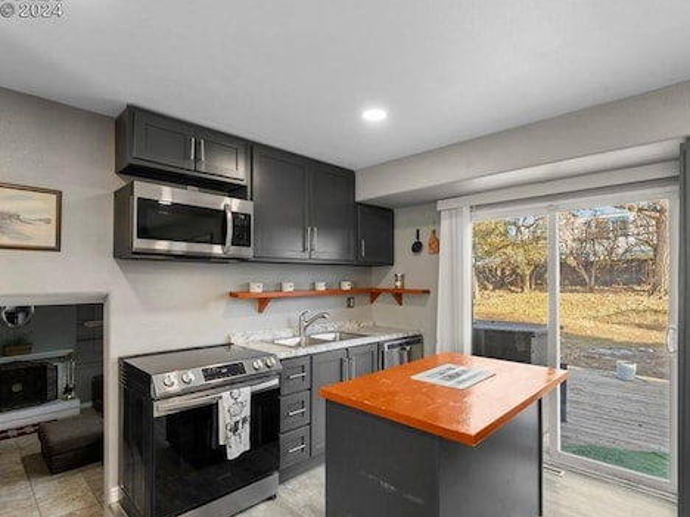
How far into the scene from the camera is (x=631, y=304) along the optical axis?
104 inches

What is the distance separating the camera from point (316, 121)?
2.61 metres

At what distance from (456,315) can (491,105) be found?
72.0 inches

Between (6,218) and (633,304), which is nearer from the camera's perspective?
(6,218)

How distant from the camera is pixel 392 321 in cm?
408

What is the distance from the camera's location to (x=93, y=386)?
452 cm

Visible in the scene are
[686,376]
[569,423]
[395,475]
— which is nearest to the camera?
[395,475]

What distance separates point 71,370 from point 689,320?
6.22 m

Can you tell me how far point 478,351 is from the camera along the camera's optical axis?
11.1ft

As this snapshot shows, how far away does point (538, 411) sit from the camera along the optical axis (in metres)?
2.15

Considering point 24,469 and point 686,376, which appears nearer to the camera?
point 686,376

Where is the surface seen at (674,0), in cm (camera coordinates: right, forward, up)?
(125, 146, 97)

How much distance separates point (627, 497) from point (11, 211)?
4.19m

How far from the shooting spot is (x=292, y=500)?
2446 millimetres

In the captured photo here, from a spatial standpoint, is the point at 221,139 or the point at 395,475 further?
the point at 221,139

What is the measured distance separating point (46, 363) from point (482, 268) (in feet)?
17.3

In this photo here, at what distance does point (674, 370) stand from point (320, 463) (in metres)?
2.58

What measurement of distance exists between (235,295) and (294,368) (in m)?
0.81

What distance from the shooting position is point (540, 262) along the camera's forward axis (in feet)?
10.1

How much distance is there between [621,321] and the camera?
267 cm

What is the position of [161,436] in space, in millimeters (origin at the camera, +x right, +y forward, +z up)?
(-990, 2018, -971)

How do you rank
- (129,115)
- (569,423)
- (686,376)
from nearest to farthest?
(686,376)
(129,115)
(569,423)

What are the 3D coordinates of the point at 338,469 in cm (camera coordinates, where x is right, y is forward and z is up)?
(-3, 172, -99)
